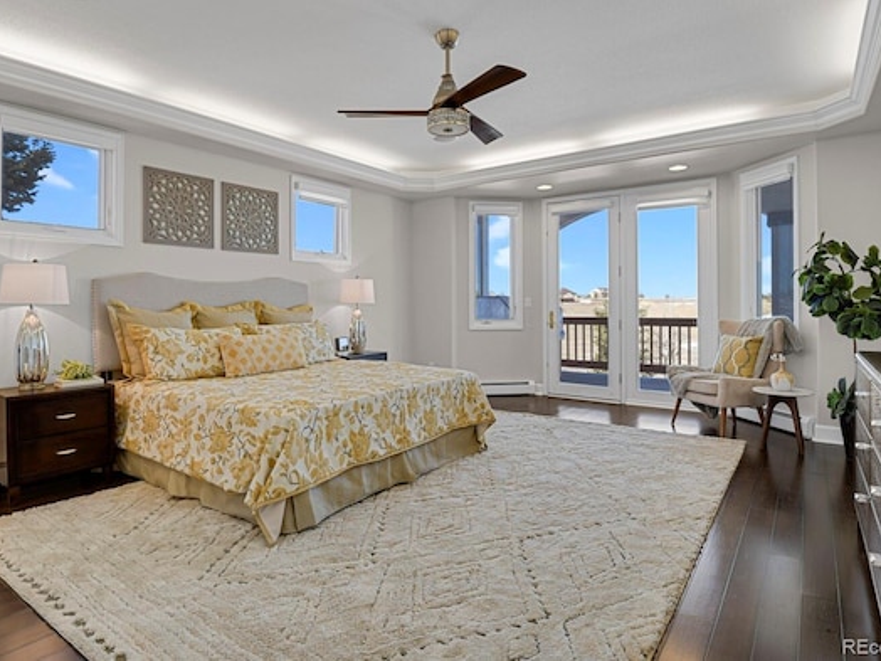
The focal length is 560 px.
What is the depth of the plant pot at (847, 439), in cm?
399.0
